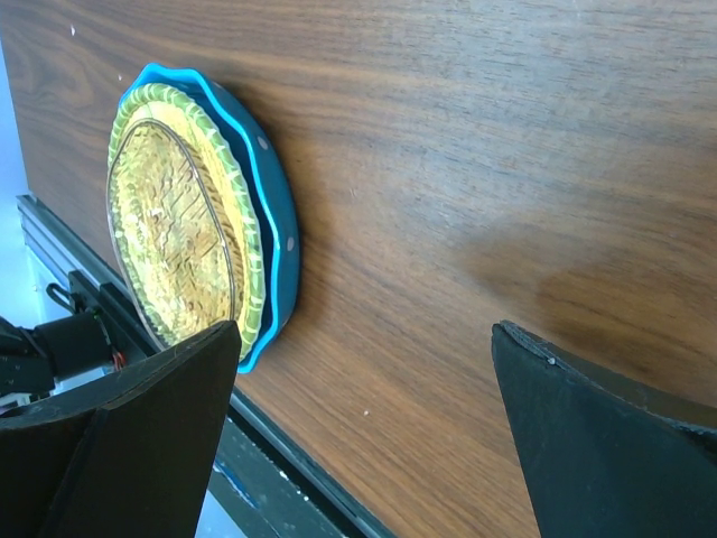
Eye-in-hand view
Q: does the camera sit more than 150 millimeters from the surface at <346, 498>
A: yes
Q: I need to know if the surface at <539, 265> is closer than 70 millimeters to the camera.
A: no
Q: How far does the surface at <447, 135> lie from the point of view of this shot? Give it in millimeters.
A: 172 millimeters
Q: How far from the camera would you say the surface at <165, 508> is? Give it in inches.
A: 4 inches
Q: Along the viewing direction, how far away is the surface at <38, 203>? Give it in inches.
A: 23 inches
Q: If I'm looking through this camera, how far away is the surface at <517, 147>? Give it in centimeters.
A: 16 centimeters
